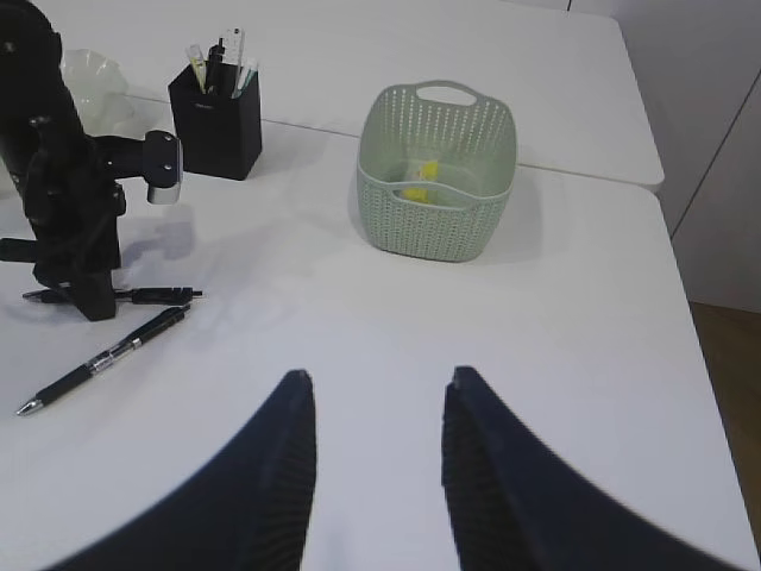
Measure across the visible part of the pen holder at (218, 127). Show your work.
Real size ≈ 9.2 cm
Edge pixels: (175, 122), (259, 122)
Size in pixels = 259 − 175 = 84 px
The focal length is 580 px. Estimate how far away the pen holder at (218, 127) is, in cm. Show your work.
Distance from the camera = focal length × real size ÷ size in pixels = 580 × 9.2 ÷ 84 = 63.5 cm
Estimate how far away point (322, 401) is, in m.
0.46
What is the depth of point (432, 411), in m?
0.46
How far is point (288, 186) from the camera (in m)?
0.67
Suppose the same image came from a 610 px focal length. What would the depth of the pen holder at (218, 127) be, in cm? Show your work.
Distance from the camera = focal length × real size ÷ size in pixels = 610 × 9.2 ÷ 84 = 66.8 cm
